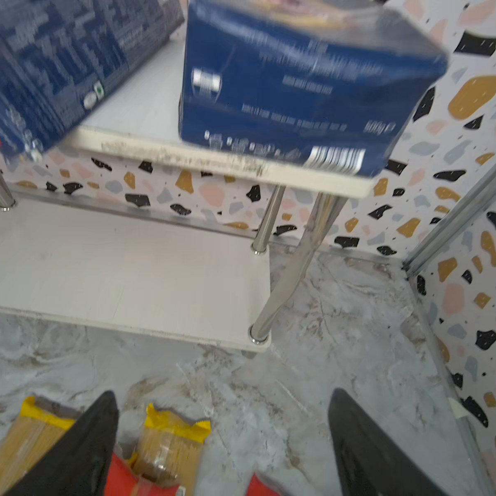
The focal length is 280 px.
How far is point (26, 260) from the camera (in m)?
0.43
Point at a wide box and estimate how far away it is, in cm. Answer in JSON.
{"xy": [308, 79], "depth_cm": 14.1}
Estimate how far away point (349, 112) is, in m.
0.15
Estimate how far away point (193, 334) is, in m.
0.40
